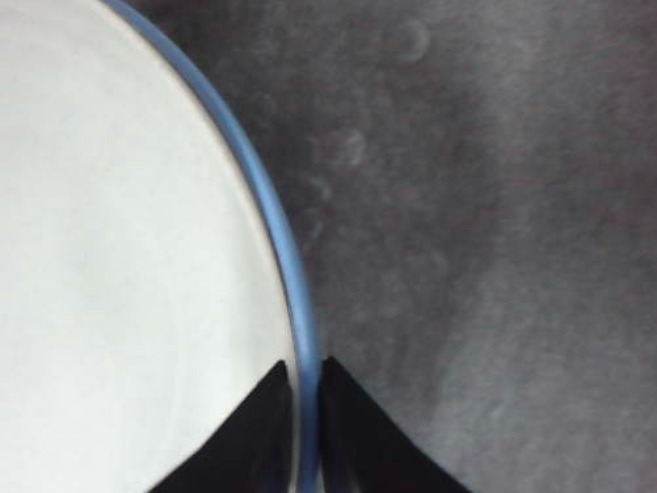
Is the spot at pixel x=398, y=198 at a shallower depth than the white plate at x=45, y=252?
no
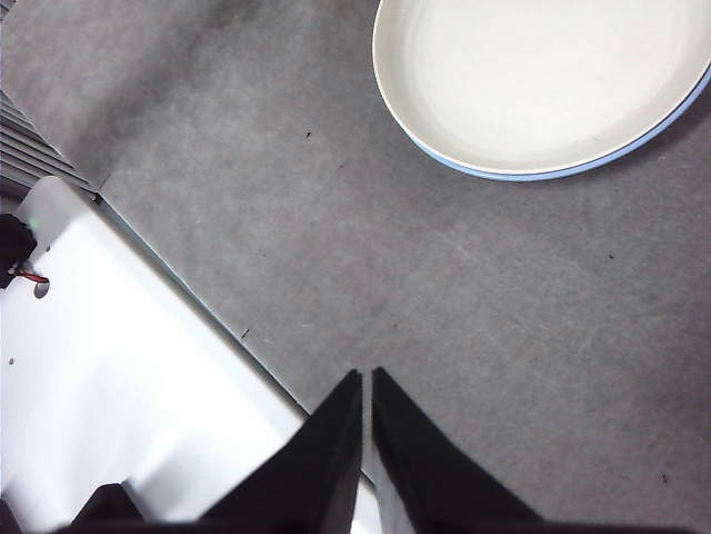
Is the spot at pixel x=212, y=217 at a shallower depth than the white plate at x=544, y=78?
no
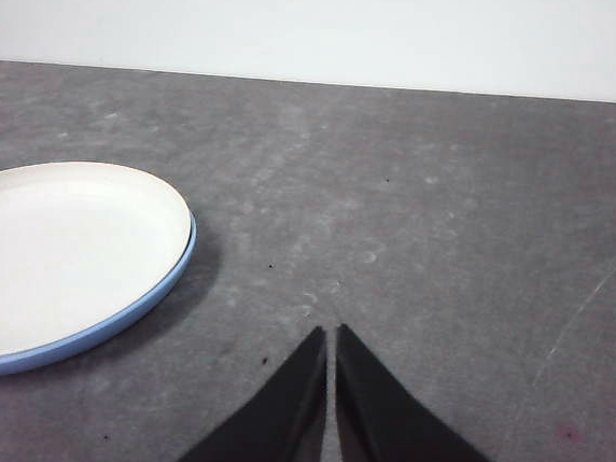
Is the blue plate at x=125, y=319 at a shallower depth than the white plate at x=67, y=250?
yes
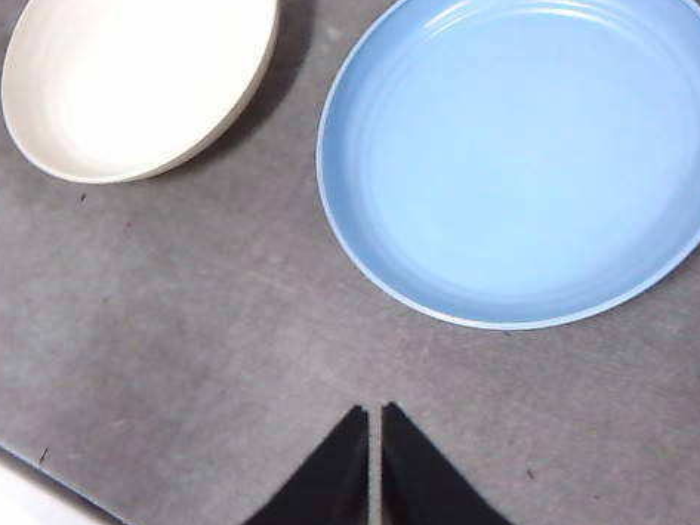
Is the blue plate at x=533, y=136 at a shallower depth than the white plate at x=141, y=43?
yes
